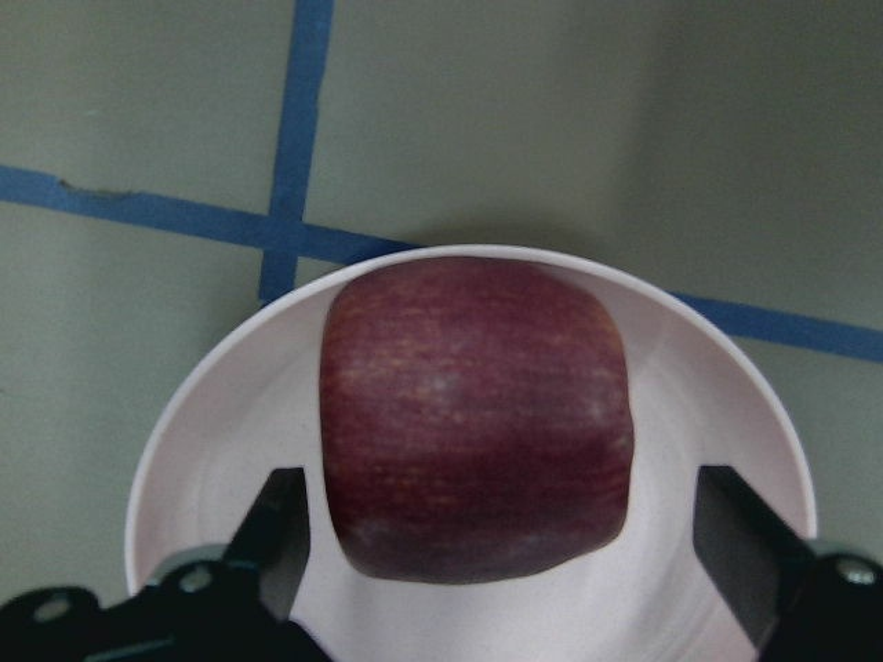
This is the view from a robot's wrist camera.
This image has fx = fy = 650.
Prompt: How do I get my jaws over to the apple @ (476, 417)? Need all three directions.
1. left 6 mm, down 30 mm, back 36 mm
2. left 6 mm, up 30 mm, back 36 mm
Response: 2. left 6 mm, up 30 mm, back 36 mm

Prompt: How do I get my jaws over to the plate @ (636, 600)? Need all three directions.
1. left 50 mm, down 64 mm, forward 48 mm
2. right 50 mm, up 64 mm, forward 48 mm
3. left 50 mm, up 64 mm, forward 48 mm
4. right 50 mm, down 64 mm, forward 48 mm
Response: 4. right 50 mm, down 64 mm, forward 48 mm

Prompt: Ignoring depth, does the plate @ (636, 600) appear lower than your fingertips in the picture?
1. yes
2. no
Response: 1. yes

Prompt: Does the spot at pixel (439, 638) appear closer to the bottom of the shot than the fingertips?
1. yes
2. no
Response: 1. yes

